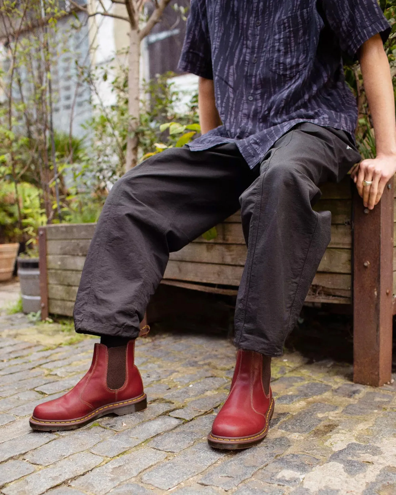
Guess how far the tree trunk seen at (133, 99) is from the lens. Report lengths in cm. Just the number.
311
please estimate depth for the black sock seen at (114, 340)
Report lengths in cm. Just the number.
174
So how far away from us is the red leather chelsea boot seen at (96, 392) in this picture? Report lengths in cm. Just the number.
172
what is distance between the tree trunk seen at (133, 99) and the red leather chelsea boot seen at (96, 392)
Report lengths in cm. Just the number.
168
